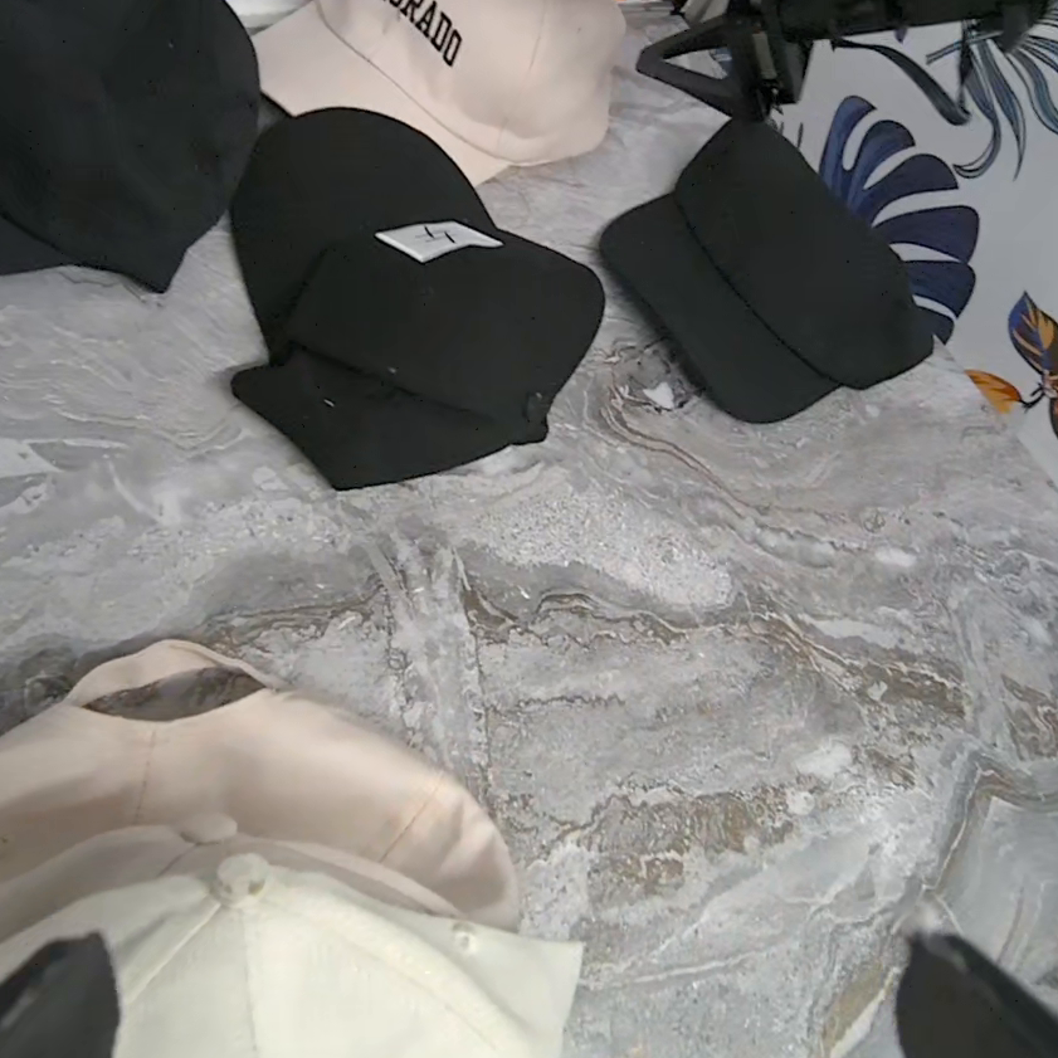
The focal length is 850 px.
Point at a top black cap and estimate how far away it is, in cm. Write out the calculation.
Location: (770, 282)
Opposite edges: (677, 182), (855, 386)
Size in the image = √((855 - 677)² + (386 - 182)²) = 271 px
Real size ≈ 18.3 cm
Depth = focal length × real size / size in the image = 850 × 18.3 / 271 = 57.4 cm
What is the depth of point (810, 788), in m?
0.433
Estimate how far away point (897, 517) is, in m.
0.558
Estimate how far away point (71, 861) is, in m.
0.243
